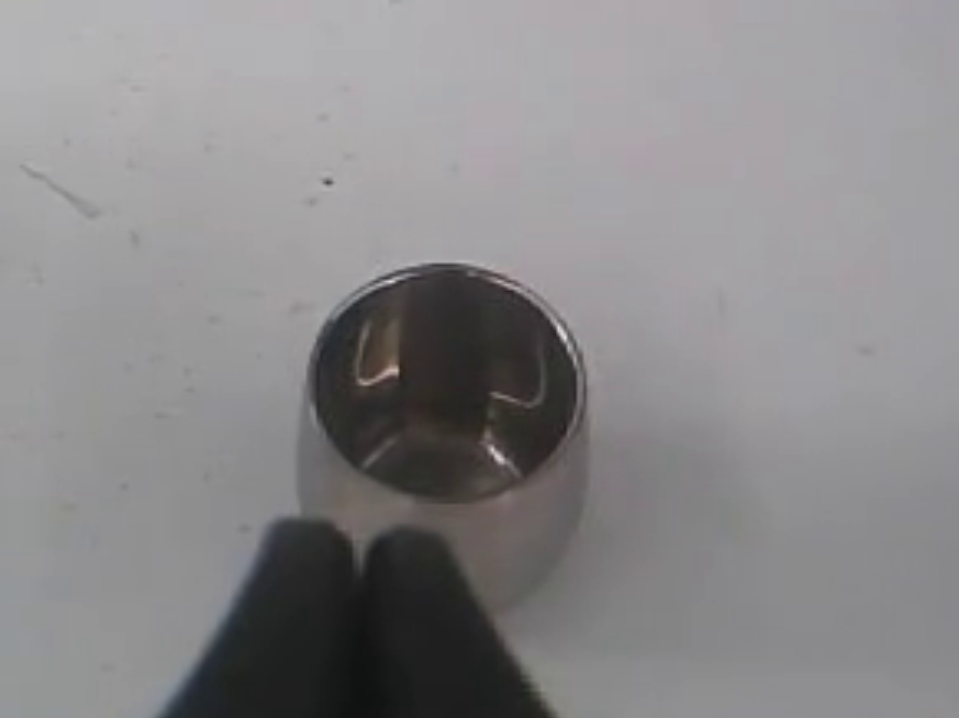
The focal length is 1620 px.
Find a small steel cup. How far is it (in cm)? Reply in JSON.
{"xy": [446, 386], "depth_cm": 43.2}
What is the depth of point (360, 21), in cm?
56.9
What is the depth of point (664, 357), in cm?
47.7
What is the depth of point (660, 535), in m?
0.441
